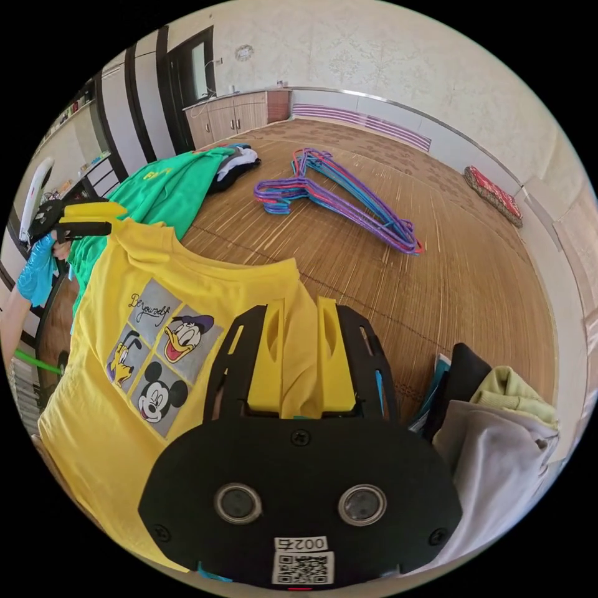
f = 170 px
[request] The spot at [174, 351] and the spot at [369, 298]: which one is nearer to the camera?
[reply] the spot at [174, 351]
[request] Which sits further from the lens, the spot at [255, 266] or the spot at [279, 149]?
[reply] the spot at [279, 149]
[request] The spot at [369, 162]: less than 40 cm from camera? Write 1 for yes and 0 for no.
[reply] 0
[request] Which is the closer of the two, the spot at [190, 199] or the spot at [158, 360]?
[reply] the spot at [158, 360]
